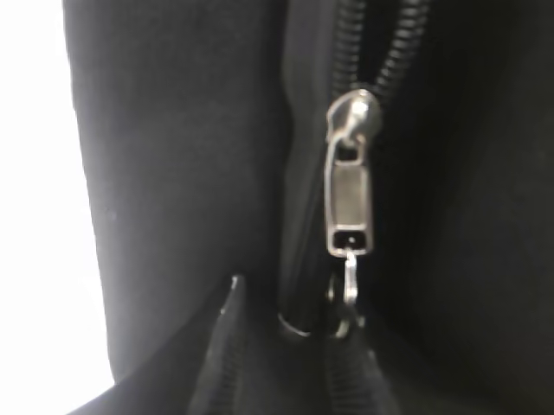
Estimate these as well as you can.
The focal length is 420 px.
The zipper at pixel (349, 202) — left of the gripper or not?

no

